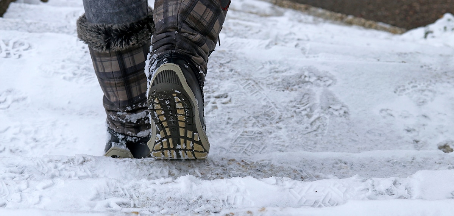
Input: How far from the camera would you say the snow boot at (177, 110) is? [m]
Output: Roughly 0.779 m.
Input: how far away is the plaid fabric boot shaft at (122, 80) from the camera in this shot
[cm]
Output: Roughly 89.8 cm.
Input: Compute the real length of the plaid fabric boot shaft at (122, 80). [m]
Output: Roughly 0.249 m.
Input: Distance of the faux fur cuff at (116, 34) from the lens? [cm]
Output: Roughly 86.0 cm.
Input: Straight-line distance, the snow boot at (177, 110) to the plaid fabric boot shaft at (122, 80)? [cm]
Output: Roughly 17.5 cm.
